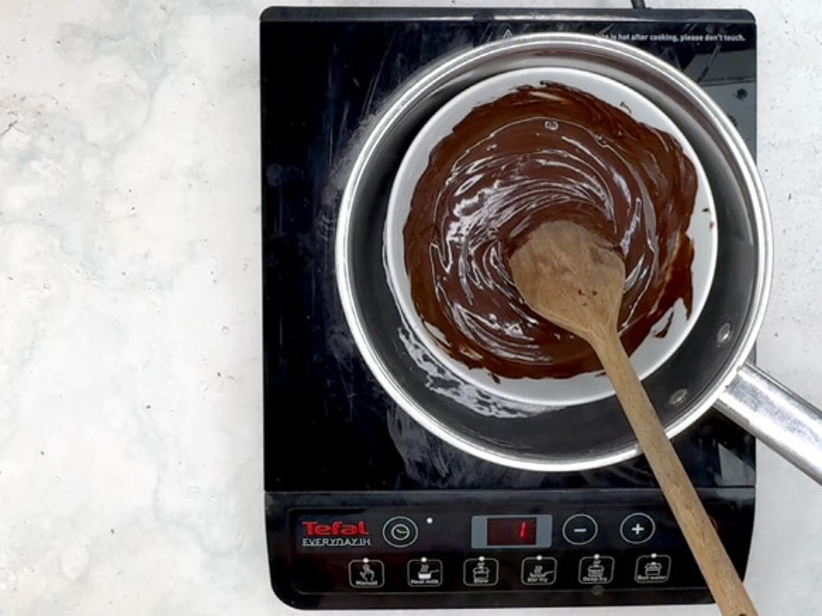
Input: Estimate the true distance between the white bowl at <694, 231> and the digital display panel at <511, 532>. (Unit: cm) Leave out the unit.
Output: 19.8
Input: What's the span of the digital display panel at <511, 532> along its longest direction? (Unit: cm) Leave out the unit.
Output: 4.4
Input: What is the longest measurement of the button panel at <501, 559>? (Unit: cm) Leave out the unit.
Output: 24.1
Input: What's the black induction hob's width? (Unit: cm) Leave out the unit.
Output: 30.6
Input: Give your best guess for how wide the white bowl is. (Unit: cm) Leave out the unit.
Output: 17.9
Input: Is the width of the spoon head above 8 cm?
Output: no
